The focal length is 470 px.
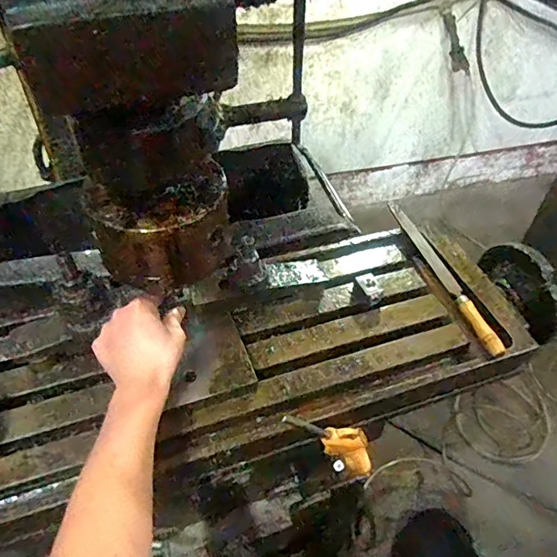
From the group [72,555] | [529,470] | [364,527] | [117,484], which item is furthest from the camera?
[529,470]

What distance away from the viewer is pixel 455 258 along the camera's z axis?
0.66m

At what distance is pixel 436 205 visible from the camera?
7.249 ft

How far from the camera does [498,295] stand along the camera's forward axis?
606 mm

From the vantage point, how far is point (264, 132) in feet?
5.63

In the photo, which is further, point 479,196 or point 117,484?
point 479,196

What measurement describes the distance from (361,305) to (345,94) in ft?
4.48

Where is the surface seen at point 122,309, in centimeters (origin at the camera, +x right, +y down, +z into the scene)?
(-15.0, 3.0, 45.8)

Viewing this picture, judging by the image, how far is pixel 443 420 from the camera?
1415mm

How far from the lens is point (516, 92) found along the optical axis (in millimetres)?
2044

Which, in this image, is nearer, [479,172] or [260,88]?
[260,88]

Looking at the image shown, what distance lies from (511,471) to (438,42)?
1.42 metres

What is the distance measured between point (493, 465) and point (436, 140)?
4.379 ft

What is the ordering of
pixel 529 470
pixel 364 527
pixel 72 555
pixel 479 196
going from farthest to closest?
pixel 479 196, pixel 529 470, pixel 364 527, pixel 72 555

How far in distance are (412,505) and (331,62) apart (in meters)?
1.40

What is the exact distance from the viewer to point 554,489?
133.2cm

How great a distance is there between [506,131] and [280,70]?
3.662 ft

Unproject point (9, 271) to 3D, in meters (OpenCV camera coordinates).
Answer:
(-0.330, -0.009, 0.581)

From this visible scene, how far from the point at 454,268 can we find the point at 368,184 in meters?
1.51

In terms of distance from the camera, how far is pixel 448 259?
655 millimetres

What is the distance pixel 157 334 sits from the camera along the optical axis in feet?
1.48

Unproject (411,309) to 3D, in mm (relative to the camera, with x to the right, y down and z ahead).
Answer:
(166, 39, 590)
